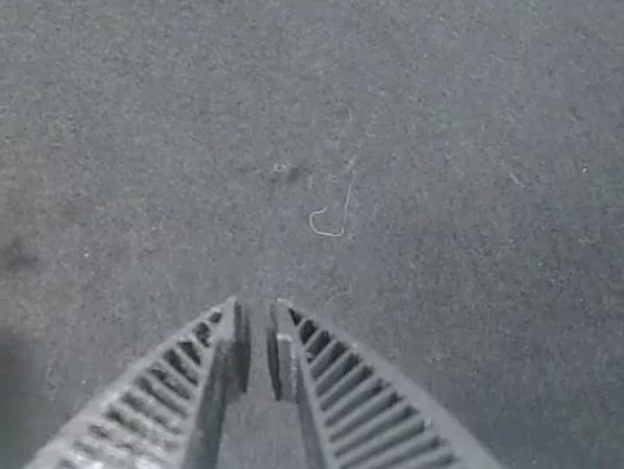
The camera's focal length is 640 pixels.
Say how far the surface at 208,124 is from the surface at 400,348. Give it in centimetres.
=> 9.1 centimetres.
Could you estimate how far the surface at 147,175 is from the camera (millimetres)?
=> 201 millimetres.
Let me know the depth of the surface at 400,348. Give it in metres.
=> 0.176 metres.
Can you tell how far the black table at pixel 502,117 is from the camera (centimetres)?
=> 19.2 centimetres.
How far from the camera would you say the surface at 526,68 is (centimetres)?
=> 19.6 centimetres.
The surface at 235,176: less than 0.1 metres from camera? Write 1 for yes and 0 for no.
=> 0
